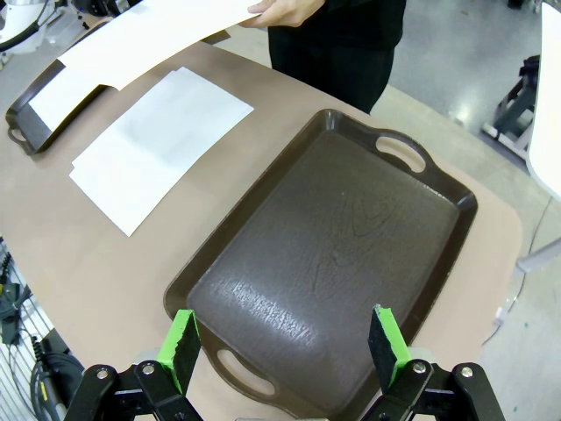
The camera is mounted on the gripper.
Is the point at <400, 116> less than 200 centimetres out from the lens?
Yes.
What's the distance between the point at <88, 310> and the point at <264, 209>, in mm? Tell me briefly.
The distance from the point at <88, 310> to the point at <264, 209> is 276 millimetres.
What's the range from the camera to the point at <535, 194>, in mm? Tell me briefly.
From the viewpoint of this photo, the point at <535, 194> is 1070 millimetres away.
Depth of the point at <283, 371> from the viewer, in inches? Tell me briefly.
Measured from the camera, the point at <283, 371> is 12.7 inches away.
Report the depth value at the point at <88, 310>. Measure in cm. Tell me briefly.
In this image, the depth of the point at <88, 310> is roughly 37.0 centimetres.
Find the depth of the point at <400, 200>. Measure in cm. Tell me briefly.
The camera is separated from the point at <400, 200> by 38.4 centimetres.
